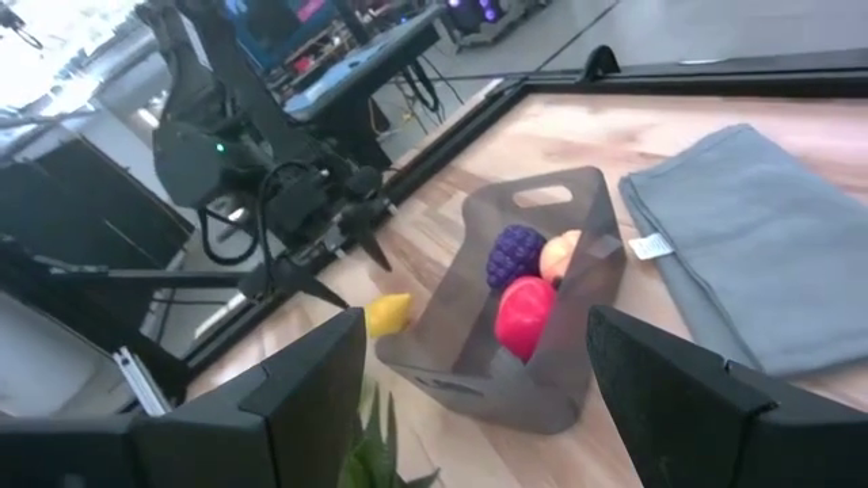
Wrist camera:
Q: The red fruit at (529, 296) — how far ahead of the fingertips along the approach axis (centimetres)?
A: I'd say 19.3 cm.
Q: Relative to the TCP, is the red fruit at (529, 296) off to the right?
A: Yes
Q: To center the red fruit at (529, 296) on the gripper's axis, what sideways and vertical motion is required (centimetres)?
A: Move the gripper 5.8 cm to the right and 9.2 cm down.
